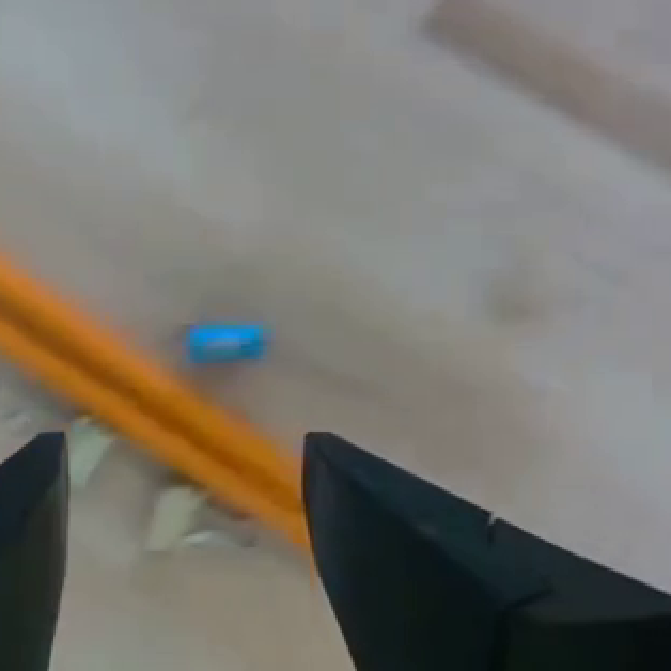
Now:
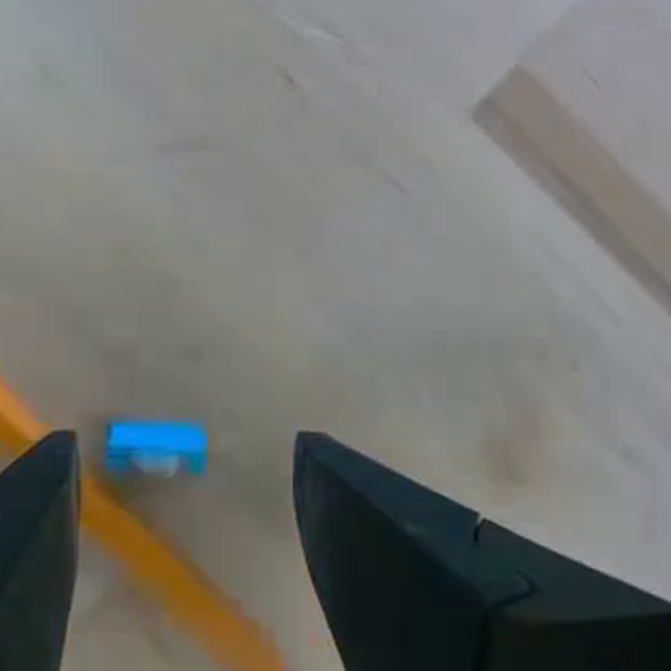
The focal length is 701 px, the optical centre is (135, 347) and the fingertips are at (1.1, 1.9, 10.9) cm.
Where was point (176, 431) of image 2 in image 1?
[239, 329]
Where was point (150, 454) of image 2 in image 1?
[222, 346]
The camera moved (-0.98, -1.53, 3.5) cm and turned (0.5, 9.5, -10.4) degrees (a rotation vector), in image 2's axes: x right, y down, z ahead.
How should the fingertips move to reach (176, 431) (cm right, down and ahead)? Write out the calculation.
Same point in image 1: (239, 329)
Lens distortion: small
With the camera's turn undone = (239, 329) rotated by (-0.5, -9.5, 10.4) degrees = (124, 344)
Shift in y = 344 - 431 = -87 px
Pixels from centre = 344 - 347 = -3 px
Depth = (focal length * move down - pixels from centre * move ahead) / shift = (701 * (-1.53) - (-3) * 3.5) / (-87) = (-1072.53 - (-10.5)) / (-87) = -1062.03 / (-87) = 12.2 cm
Right of the camera = (x - centre x) * depth / focal length = (176 - 135) * 12.2 / 701 = 0.7 cm
Down from the camera = (y - centre y) * depth / focal length = (431 - 347) * 12.2 / 701 = 1.5 cm
From the fingertips = (right, down, depth) - fingertips = (0.7, 1.5, 12.2) - (1.1, 1.9, 10.9) = (-0.4, -0.4, 1.3) cm
Would the fingertips close on that exact spot? maybe
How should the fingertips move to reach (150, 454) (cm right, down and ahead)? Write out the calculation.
Same point in image 1: (222, 346)
Lens distortion: small
With the camera's turn undone = (222, 346) rotated by (-0.5, -9.5, 10.4) degrees = (104, 357)
Shift in y = 357 - 454 = -97 px
Pixels from centre = 357 - 347 = 10 px
Depth = (focal length * move down - pixels from centre * move ahead) / shift = (701 * (-1.53) - 10 * 3.5) / (-97) = (-1072.53 - 35) / (-97) = -1107.53 / (-97) = 11.4 cm
Right of the camera = (x - centre x) * depth / focal length = (150 - 135) * 11.4 / 701 = 0.2 cm
Down from the camera = (y - centre y) * depth / focal length = (454 - 347) * 11.4 / 701 = 1.7 cm
From the fingertips = (right, down, depth) - fingertips = (0.2, 1.7, 11.4) - (1.1, 1.9, 10.9) = (-0.9, -0.2, 0.5) cm
Would the fingertips close on that exact spot? yes
